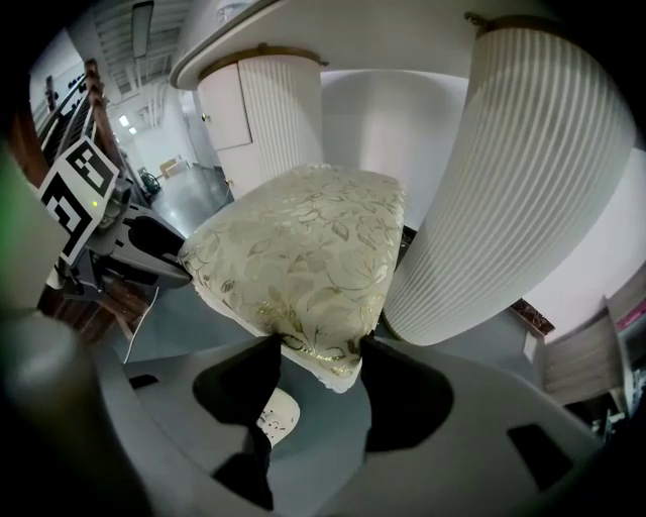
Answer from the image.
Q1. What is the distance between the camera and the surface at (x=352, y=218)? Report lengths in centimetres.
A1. 14.2 cm.

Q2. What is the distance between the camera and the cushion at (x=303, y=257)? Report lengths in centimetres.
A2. 12.1 cm.

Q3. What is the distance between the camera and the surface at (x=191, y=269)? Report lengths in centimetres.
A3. 14.0 cm.

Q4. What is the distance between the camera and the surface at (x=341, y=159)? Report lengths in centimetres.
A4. 59.6 cm.

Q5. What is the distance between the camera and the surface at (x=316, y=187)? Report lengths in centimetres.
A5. 17.7 cm.

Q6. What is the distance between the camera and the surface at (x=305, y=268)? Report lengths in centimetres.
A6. 11.6 cm.

